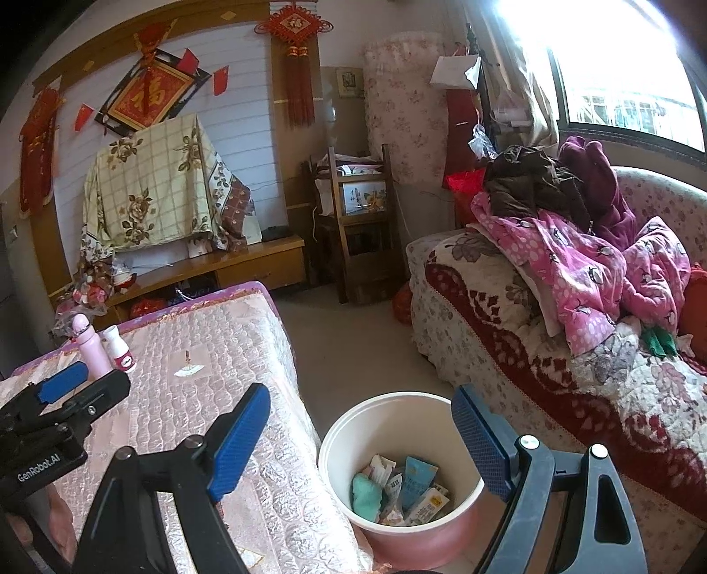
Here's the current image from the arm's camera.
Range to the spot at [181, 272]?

1.34 metres from the camera.

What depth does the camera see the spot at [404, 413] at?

0.48 metres or so.

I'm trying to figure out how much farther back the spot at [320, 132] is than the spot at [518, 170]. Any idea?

The spot at [320, 132] is 1.02 metres farther back.

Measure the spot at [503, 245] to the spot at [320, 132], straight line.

They're about 1.58 metres apart.

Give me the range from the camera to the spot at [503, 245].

I'd estimate 0.60 metres.

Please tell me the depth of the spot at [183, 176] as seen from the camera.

The depth is 1.23 metres.

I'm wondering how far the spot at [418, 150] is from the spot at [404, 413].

I get 1.50 metres.

